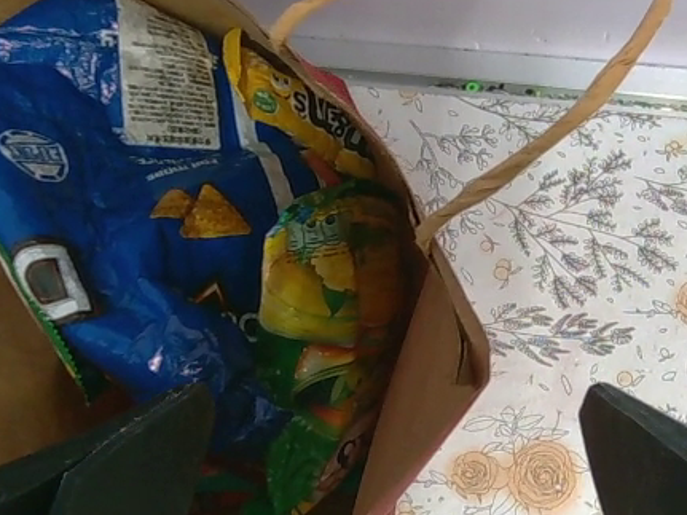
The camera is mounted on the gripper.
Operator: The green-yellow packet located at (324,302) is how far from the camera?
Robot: 0.253 metres
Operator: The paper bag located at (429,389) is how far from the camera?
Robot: 0.181 metres
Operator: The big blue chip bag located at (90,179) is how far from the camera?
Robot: 0.296 metres
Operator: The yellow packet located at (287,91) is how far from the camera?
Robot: 0.348 metres
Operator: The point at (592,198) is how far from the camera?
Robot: 0.379 metres
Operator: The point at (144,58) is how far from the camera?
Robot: 0.321 metres
